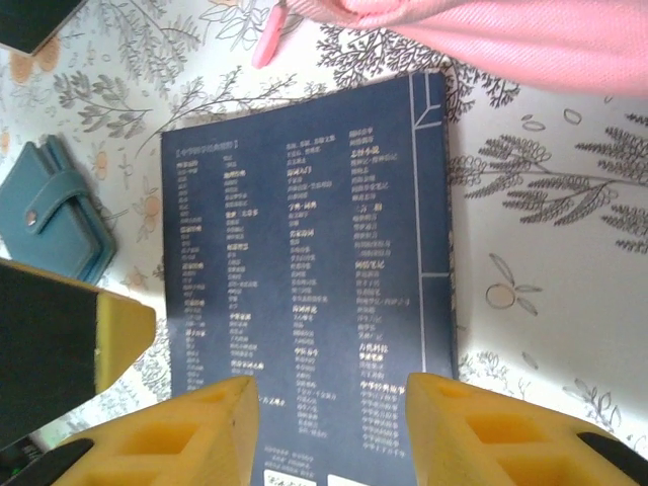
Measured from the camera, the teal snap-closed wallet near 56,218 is ten inches away.
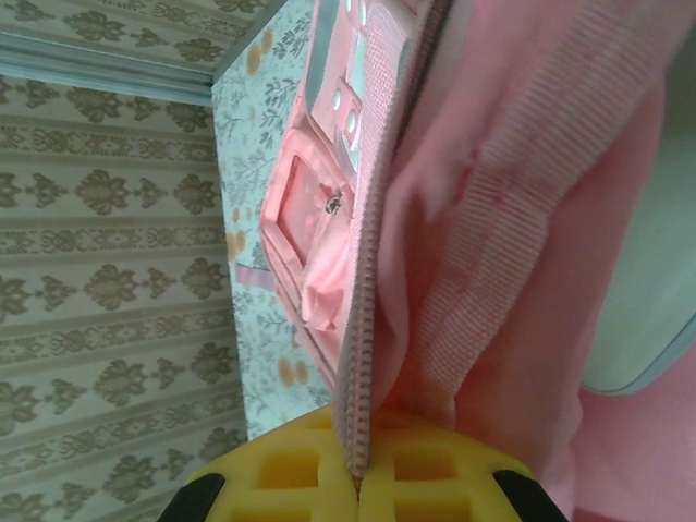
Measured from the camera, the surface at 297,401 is twenty-one inches away.
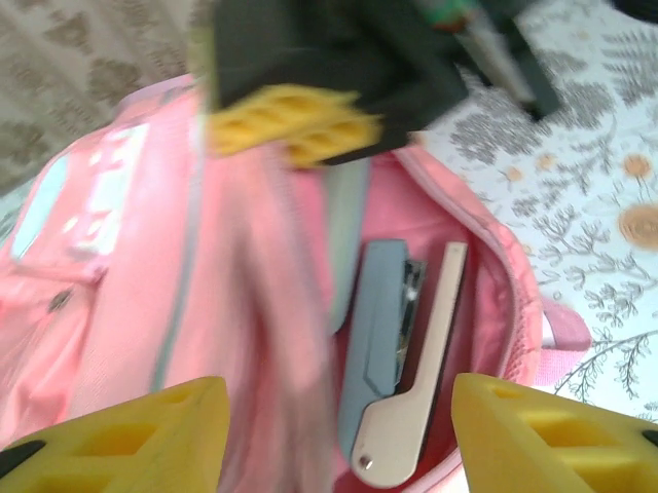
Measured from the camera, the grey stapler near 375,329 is ten inches away.
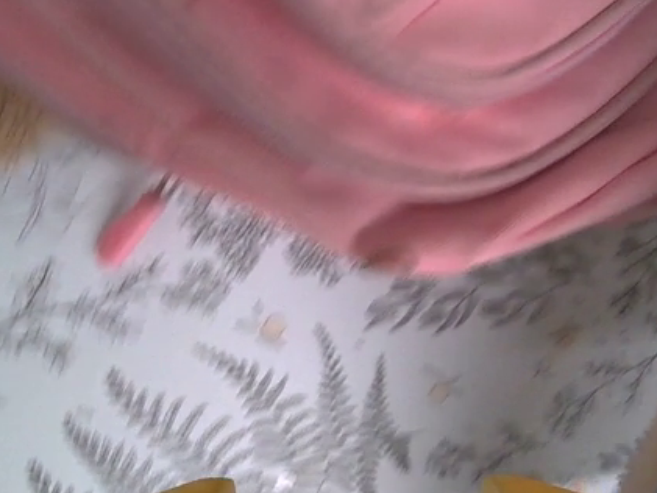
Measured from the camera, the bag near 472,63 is six inches away.
